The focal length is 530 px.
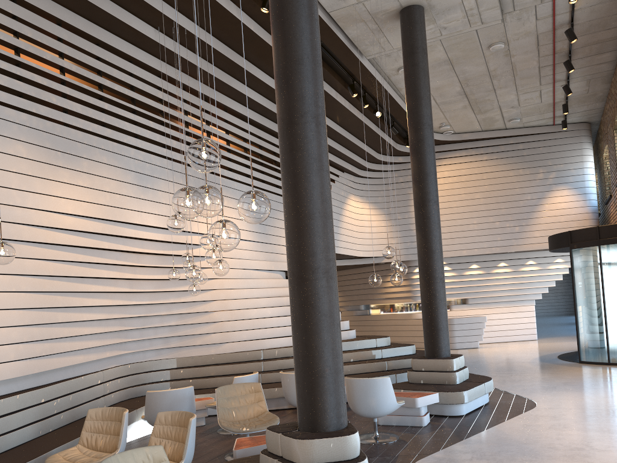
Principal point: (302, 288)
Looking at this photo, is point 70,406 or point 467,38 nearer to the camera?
point 70,406

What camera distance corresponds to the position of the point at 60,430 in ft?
20.2

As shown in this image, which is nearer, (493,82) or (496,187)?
(493,82)

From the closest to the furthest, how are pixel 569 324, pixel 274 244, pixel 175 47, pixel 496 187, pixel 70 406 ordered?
1. pixel 70 406
2. pixel 175 47
3. pixel 274 244
4. pixel 496 187
5. pixel 569 324

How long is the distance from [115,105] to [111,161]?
93 cm

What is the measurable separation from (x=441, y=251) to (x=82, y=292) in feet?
16.6

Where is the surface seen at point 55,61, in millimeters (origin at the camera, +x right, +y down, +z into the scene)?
(-2920, -2690, 6276)

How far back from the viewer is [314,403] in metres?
3.86

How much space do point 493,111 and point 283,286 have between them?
740 cm

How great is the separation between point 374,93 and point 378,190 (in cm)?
495

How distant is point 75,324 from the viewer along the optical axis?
659cm

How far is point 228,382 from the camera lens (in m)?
8.64

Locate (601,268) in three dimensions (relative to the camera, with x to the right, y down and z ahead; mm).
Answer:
(5951, -407, 10583)

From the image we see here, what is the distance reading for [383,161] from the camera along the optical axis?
50.7 ft

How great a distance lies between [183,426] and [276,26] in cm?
337

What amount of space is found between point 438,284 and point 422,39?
12.1 feet

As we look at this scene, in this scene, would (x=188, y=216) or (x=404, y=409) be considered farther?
(x=404, y=409)

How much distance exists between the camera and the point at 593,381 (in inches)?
350

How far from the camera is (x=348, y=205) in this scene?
48.8 ft

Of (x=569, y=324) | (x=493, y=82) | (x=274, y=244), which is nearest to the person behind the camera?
(x=274, y=244)

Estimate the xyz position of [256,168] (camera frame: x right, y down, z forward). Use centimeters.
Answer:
(-89, -234, 1034)

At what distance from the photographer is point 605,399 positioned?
7.51 metres

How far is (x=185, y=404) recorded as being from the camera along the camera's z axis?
20.6 feet
